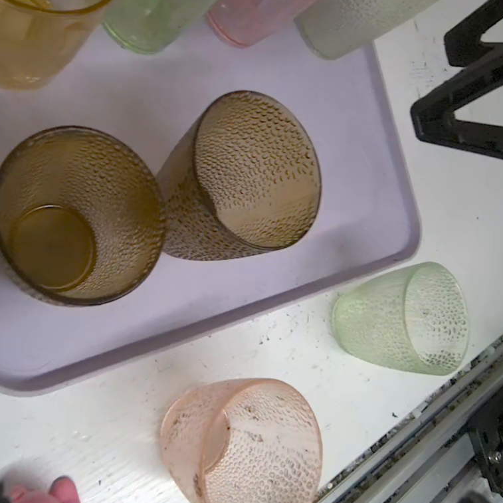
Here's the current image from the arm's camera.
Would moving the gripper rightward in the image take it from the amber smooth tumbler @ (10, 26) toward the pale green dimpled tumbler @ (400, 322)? yes
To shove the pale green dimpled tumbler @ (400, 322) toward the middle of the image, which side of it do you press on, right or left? right
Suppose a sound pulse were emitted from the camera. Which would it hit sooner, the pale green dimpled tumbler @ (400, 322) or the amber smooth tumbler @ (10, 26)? the amber smooth tumbler
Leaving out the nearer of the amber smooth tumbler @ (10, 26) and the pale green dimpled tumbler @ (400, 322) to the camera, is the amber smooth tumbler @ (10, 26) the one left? no
